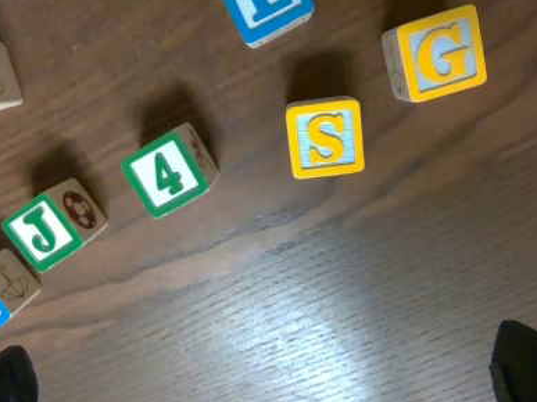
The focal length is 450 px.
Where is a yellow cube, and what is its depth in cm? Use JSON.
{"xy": [435, 53], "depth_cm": 17.2}
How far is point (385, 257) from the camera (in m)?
0.230
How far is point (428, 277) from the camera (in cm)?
23.1
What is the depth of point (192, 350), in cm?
25.4
